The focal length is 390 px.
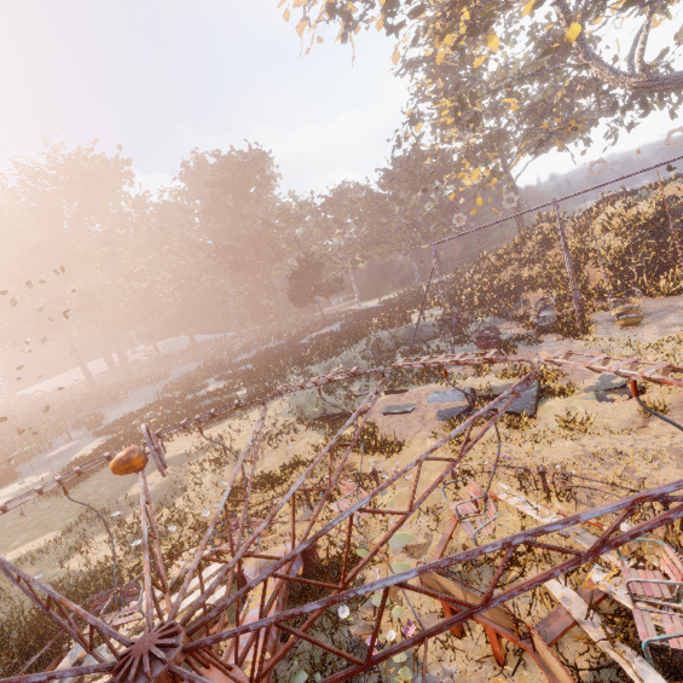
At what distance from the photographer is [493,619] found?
514 cm

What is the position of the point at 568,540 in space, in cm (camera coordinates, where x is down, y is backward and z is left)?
(356, -696, -403)

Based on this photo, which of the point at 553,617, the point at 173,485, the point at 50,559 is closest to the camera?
the point at 553,617

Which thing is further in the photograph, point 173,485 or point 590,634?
point 173,485

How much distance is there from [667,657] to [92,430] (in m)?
35.2

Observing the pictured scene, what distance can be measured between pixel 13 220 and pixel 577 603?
64.8 metres

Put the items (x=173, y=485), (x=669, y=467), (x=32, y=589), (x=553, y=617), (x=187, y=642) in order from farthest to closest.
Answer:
(x=173, y=485) > (x=669, y=467) > (x=553, y=617) > (x=32, y=589) > (x=187, y=642)

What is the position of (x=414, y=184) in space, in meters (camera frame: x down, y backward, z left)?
(-20.42, -51.59, -9.35)

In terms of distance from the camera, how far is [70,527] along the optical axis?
43.0ft

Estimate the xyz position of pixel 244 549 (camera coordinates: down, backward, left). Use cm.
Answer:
(213, -386, 100)

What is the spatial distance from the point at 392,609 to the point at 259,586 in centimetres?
249

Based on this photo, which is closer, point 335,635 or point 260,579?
point 260,579

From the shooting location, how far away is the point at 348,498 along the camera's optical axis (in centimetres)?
1047

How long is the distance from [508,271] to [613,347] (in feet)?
65.1

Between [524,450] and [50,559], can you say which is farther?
[50,559]

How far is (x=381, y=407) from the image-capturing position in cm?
1734

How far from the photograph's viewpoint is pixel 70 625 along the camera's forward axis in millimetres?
3991

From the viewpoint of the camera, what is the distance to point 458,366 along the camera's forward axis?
19461 millimetres

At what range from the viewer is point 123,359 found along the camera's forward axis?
62.0 metres

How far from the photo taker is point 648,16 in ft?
69.4

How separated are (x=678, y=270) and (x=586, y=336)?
8.14 metres

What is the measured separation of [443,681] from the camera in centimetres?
532

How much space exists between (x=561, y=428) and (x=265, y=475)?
9111 millimetres
